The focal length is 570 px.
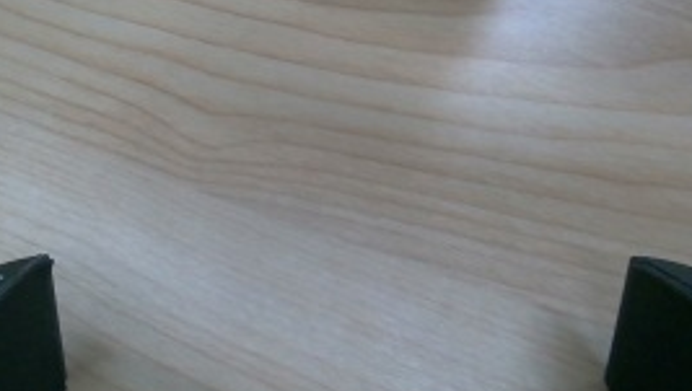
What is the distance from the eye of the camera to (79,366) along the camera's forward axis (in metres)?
0.09

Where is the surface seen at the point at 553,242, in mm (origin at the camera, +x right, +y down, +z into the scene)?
(39, 9, 112)

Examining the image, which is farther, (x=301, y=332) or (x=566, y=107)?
(x=566, y=107)

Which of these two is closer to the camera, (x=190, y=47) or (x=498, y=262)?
(x=498, y=262)

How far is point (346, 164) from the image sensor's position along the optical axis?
117mm

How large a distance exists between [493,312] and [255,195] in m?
0.05

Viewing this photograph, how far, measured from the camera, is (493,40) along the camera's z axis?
139 millimetres

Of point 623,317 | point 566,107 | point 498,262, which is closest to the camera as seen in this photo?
point 623,317

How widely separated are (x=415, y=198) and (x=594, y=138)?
42mm

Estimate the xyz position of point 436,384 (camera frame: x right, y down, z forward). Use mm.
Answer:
(15, 32, 95)

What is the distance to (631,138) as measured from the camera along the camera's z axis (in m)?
0.13

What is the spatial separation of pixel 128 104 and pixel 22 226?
1.36 inches

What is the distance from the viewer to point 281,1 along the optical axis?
14.0cm

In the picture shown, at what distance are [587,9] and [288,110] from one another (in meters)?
0.08

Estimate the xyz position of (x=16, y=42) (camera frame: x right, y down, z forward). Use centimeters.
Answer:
(-7.7, -3.6, 12.7)

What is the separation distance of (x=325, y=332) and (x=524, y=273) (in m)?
0.04

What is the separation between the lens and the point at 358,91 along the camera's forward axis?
12.7 centimetres

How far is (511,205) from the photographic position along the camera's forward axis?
11.5 cm

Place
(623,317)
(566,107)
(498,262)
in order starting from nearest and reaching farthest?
(623,317) < (498,262) < (566,107)

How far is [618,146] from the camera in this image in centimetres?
12.5

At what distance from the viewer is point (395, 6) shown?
0.14m
